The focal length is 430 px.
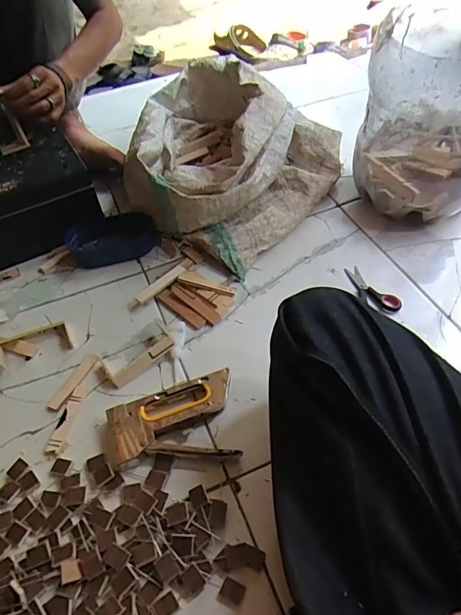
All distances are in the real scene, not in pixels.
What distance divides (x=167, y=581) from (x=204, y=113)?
0.918 m

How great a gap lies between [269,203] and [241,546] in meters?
0.572

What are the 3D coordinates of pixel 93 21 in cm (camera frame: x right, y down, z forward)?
(-28.3, -59.3, 89.9)

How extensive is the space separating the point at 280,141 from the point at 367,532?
66.2 centimetres

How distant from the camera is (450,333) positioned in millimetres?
646

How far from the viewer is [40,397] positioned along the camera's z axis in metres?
0.618

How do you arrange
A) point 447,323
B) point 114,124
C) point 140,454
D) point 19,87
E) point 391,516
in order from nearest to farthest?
1. point 391,516
2. point 140,454
3. point 447,323
4. point 19,87
5. point 114,124

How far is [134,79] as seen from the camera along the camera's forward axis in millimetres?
1406

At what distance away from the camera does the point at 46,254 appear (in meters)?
0.794

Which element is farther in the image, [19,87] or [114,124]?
[114,124]

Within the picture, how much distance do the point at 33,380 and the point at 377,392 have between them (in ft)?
1.598

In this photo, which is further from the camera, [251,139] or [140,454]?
[251,139]

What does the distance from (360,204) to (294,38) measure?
917mm

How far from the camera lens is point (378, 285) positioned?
70.5 centimetres

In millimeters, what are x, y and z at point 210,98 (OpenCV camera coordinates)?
(-44, -469, 976)

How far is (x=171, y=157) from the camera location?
2.878 ft

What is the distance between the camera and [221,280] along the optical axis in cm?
74.3

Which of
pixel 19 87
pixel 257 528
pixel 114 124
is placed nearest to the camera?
pixel 257 528

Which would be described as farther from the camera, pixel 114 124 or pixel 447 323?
pixel 114 124

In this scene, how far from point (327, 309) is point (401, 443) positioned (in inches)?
5.69

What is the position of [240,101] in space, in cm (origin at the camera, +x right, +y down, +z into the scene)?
(2.0, -43.6, 92.0)

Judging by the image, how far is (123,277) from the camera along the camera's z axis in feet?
2.499

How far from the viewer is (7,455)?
0.560 m
